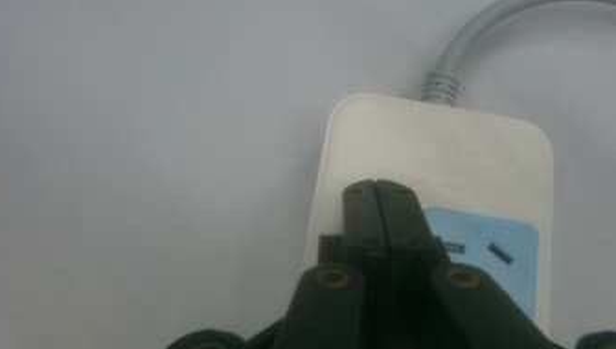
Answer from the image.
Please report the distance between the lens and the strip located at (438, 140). Roughly 12.3 centimeters.
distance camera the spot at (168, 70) Roughly 16.2 centimeters.
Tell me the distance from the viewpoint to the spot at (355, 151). Roughly 12.3 centimeters.
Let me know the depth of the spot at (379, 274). Roughly 7.6 centimeters.
